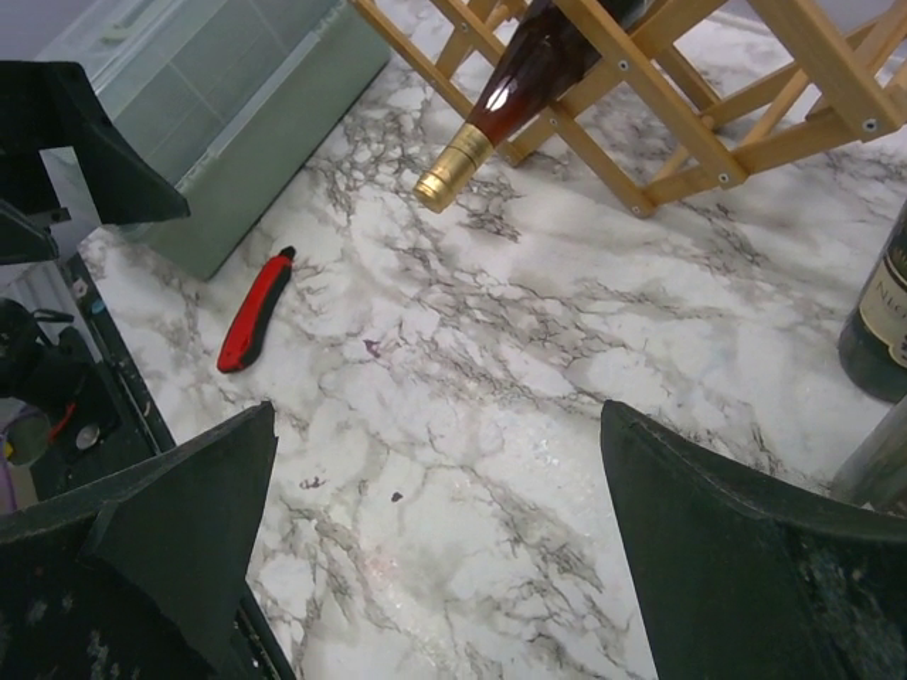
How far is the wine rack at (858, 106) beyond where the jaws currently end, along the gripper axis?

19.3 centimeters

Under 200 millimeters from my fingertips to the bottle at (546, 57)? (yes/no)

no

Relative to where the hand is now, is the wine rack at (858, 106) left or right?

right

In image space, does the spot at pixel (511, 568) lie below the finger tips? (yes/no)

yes

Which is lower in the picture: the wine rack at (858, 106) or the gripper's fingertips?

the gripper's fingertips

